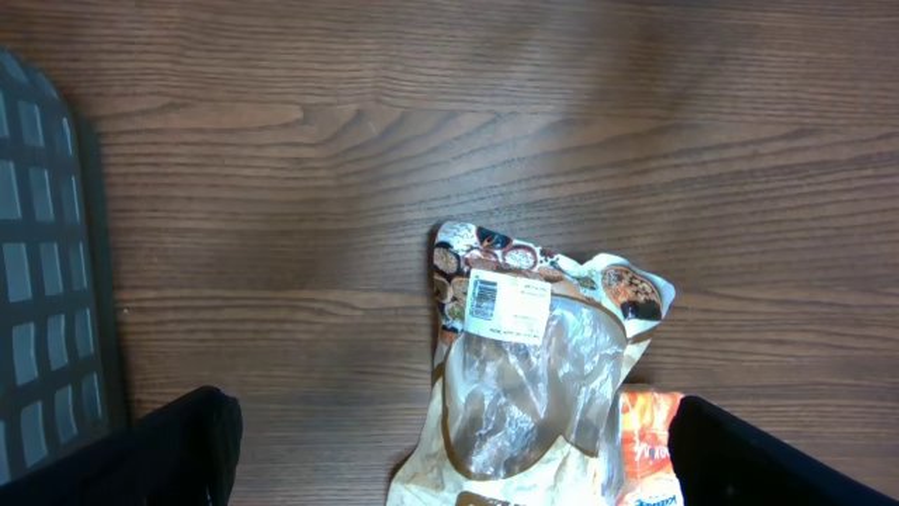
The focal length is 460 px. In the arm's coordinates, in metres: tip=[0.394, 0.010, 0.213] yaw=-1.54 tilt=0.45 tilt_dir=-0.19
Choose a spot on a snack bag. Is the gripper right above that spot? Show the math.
Snack bag: pixel (544, 315)
Where the gripper would land: (417, 299)
Gap right in the image ≈ 0.074 m
Gap up in the image ≈ -0.004 m
Image right, in the arm's axes = (cos(yaw), sin(yaw)) = (cos(-1.54), sin(-1.54)) = (0.031, -1.000)
Image up, in the arm's axes = (-sin(yaw), cos(yaw)) = (1.000, 0.031)
Move = gap right · image right + gap up · image up = 0.074 · (0.031, -1.000) + (-0.004) · (1.000, 0.031) = (-0.002, -0.074) m
Goal = tip + move = (0.394, 0.010) + (-0.002, -0.074) = (0.392, -0.064) m
Length of the move = √((-0.002)² + (-0.074)²) = 0.074 m
Lined up (within 0.02 m)? 0.074 ≥ 0.02, so no
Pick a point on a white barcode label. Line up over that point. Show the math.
White barcode label: pixel (507, 304)
Where the gripper would land: (417, 299)
Gap right in the image ≈ 0.052 m
Gap up in the image ≈ 0.002 m
Image right, in the arm's axes = (cos(yaw), sin(yaw)) = (cos(-1.54), sin(-1.54)) = (0.031, -1.000)
Image up, in the arm's axes = (-sin(yaw), cos(yaw)) = (1.000, 0.031)
Move = gap right · image right + gap up · image up = 0.052 · (0.031, -1.000) + 0.002 · (1.000, 0.031) = (0.004, -0.052) m
Goal = tip + move = (0.394, 0.010) + (0.004, -0.052) = (0.398, -0.042) m
Length of the move = √(0.004² + (-0.052)²) = 0.052 m
Already lined up (within 0.02 m)? 0.052 ≥ 0.02, so no
